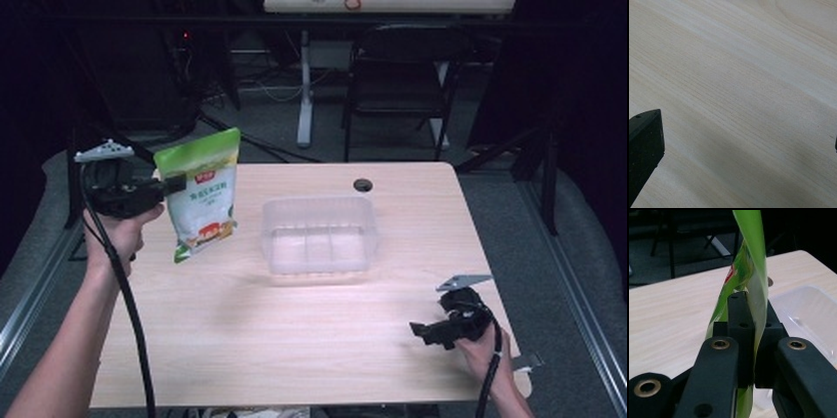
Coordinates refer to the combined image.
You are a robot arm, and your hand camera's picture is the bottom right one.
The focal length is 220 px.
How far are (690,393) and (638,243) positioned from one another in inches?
76.48

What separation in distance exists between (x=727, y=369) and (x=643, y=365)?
0.347 metres

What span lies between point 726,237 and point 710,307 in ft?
5.534

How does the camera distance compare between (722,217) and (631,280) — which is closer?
(722,217)

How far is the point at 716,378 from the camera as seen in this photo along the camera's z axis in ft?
0.199

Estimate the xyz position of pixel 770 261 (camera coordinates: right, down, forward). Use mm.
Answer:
(110, -157, 666)

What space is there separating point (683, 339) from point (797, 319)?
0.831 feet

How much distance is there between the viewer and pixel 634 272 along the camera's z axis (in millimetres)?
1509

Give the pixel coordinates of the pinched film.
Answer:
(750, 264)

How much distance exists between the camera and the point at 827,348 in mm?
464

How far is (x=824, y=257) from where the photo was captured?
1.367 m

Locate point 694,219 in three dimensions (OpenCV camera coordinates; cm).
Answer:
(-21.5, -52.0, 121.2)

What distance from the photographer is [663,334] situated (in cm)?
42.0

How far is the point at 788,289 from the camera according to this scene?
1.935 ft

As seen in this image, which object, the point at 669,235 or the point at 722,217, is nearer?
the point at 669,235

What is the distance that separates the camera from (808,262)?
706mm

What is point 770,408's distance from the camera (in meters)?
0.362

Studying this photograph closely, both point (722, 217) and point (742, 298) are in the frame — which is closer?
point (742, 298)
